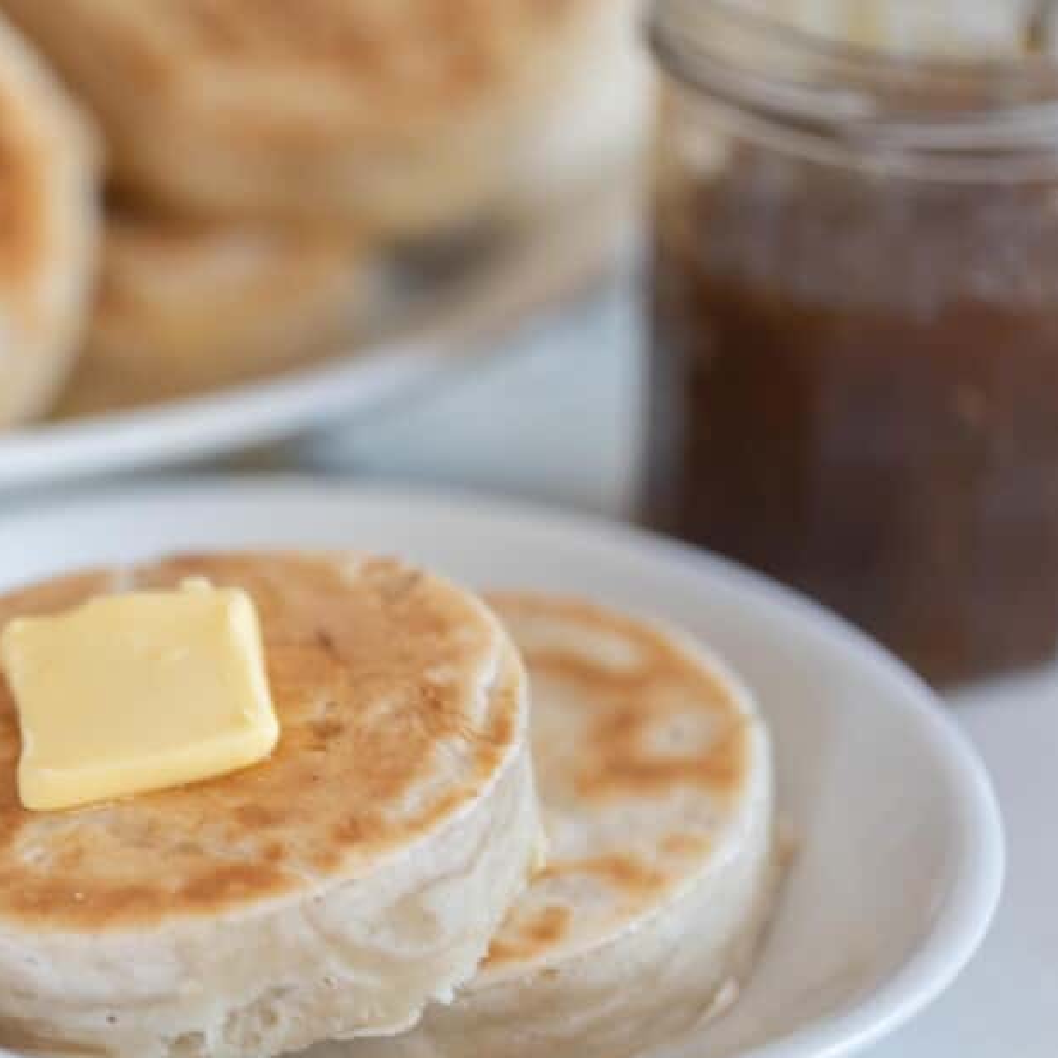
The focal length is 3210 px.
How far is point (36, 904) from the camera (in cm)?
36.0
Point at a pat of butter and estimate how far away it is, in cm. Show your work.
Location: (138, 694)
Opposite edges: (21, 723), (265, 660)
Size in pixels = √((265 − 21)² + (723 − 660)²) = 252 px
Actual size ≈ 3.0 cm
Distance from the camera = focal length × actual size / size in pixels = 3210 × 3.0 / 252 = 38.2 cm
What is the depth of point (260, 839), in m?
0.363
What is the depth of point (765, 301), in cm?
46.8
